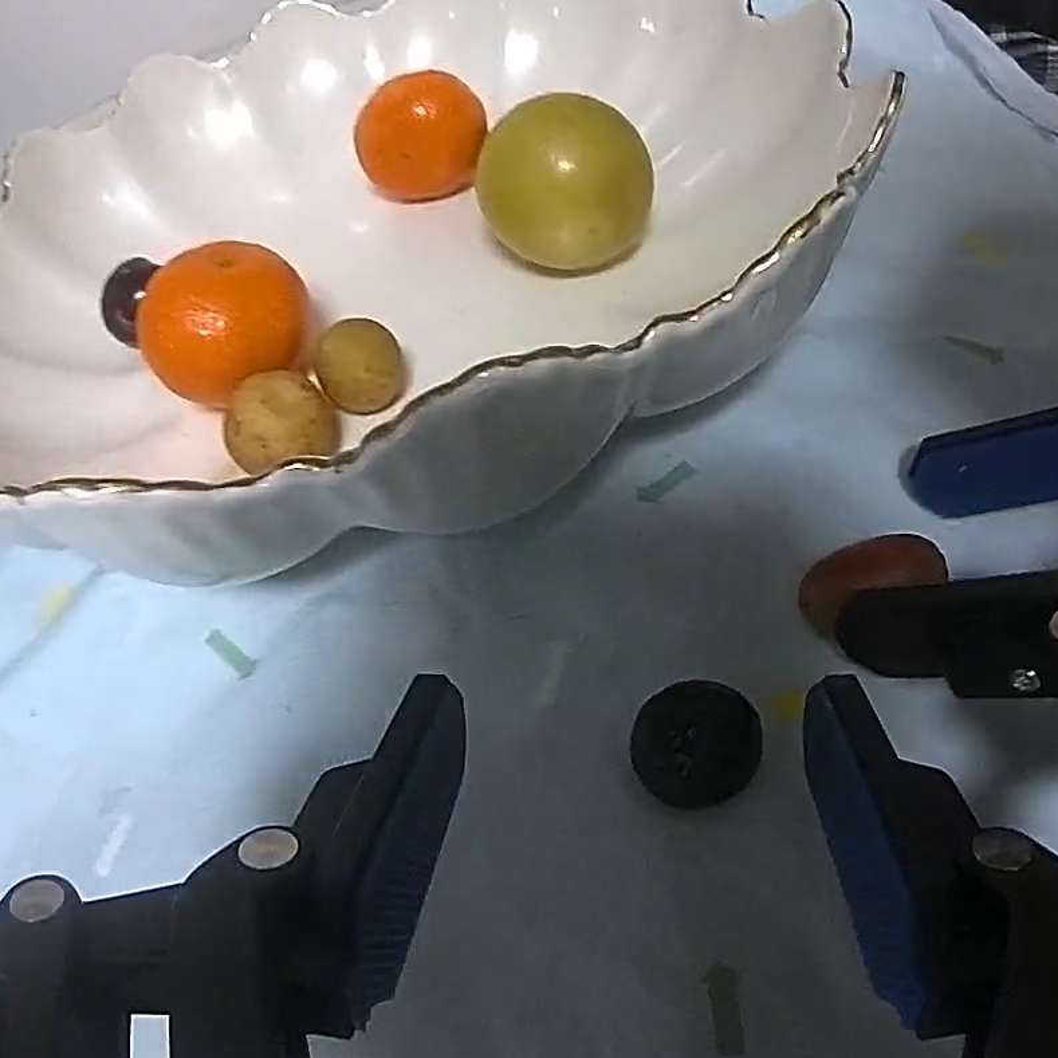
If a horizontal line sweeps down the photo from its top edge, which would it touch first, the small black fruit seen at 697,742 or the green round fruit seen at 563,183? the green round fruit
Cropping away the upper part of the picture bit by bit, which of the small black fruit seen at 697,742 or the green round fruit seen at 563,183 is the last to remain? the small black fruit
